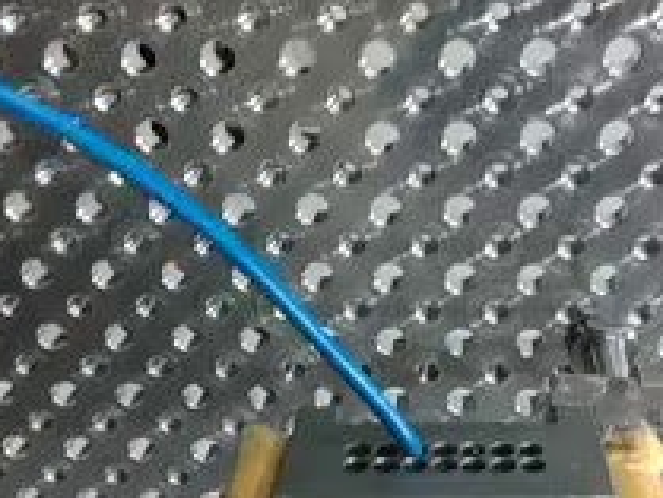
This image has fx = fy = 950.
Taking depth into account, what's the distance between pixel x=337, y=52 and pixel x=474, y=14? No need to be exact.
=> Measured point to point, pixel x=337, y=52 and pixel x=474, y=14 are 4 centimeters apart.
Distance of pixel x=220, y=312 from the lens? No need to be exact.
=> The depth of pixel x=220, y=312 is 28 centimeters.
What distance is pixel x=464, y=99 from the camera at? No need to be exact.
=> From where the picture was taken, pixel x=464, y=99 is about 24 centimeters away.
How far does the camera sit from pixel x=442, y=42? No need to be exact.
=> The distance from the camera to pixel x=442, y=42 is 24 centimeters.
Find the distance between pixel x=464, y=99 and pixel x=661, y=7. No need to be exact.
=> In the real scene, pixel x=464, y=99 and pixel x=661, y=7 are separated by 5 centimeters, point to point.
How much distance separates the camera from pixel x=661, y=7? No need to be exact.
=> The distance between the lens and pixel x=661, y=7 is 23 centimeters.
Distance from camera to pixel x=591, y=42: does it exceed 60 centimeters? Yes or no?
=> no
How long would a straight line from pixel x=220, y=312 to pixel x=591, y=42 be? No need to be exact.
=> Pixel x=591, y=42 lies at a distance from pixel x=220, y=312 of about 13 centimeters.
